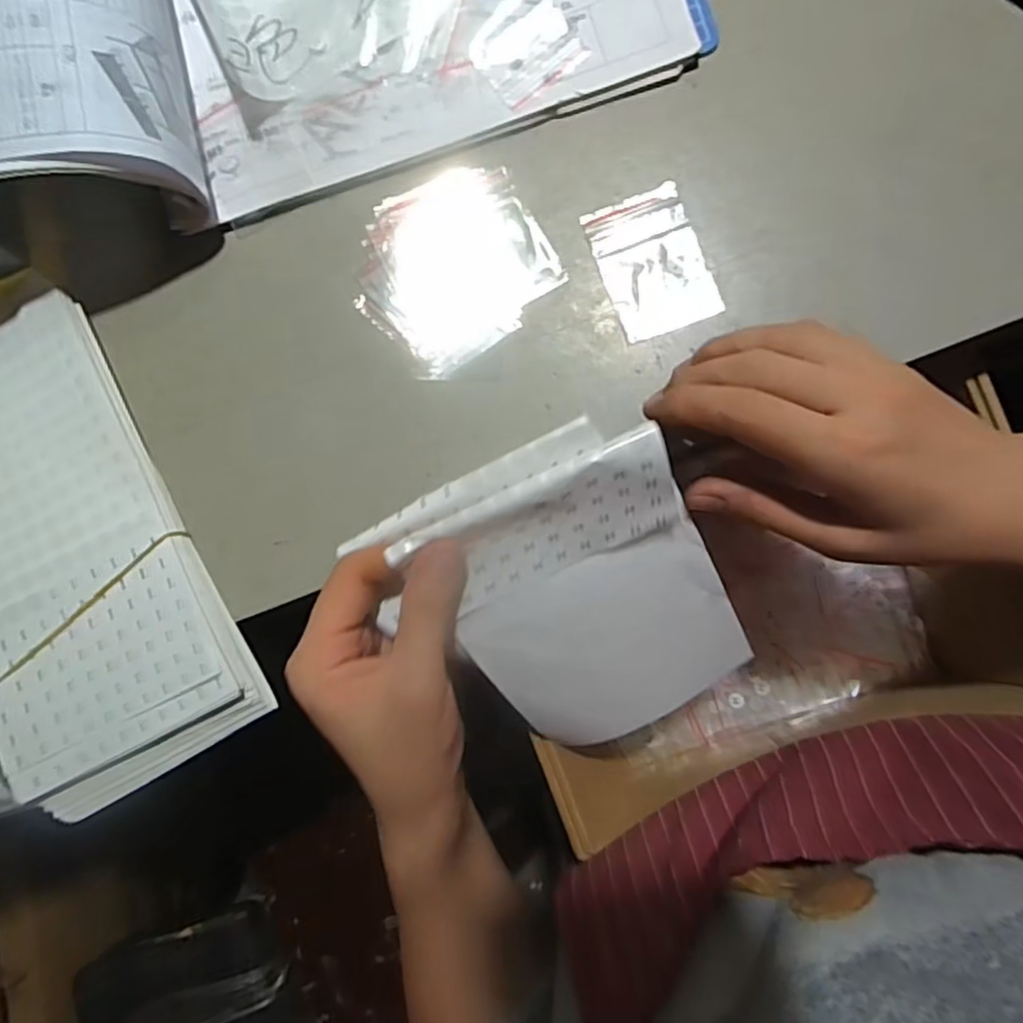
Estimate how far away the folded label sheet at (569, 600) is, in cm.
31.2
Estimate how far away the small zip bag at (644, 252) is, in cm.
30.9
